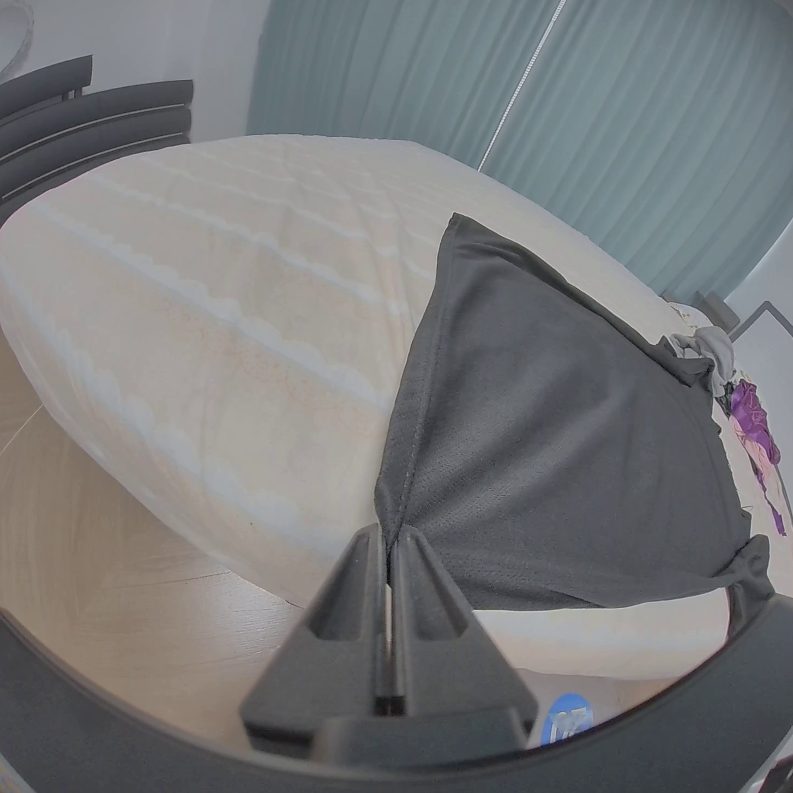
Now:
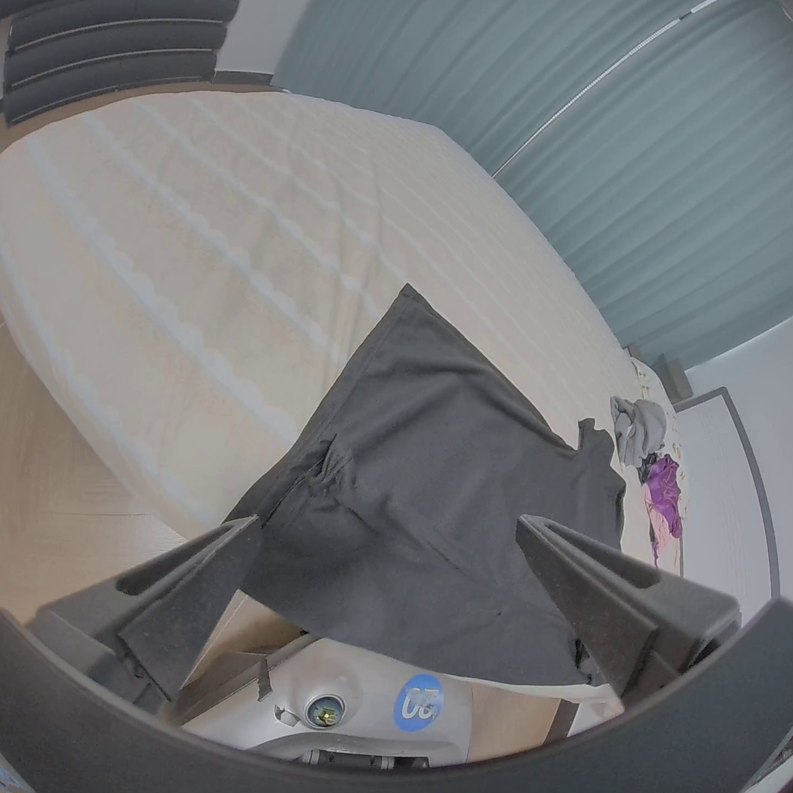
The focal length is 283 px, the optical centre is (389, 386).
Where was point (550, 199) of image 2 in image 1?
[538, 175]
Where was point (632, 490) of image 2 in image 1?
[723, 424]
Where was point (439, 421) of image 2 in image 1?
[529, 361]
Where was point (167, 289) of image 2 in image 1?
[193, 273]
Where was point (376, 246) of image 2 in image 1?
[398, 221]
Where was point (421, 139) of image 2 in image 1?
[401, 150]
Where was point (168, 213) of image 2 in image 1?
[183, 220]
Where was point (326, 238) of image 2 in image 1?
[348, 219]
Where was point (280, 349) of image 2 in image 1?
[331, 309]
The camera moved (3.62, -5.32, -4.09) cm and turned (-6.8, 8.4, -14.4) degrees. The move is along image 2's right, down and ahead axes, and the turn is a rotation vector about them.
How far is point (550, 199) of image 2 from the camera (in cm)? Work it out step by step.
In image 1: (538, 175)
Lens distortion: too large to triangulate
Estimated depth ≈ 118.5 cm
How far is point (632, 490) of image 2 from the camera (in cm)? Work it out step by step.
In image 1: (723, 424)
Lens distortion: too large to triangulate
Estimated depth ≈ 56.3 cm
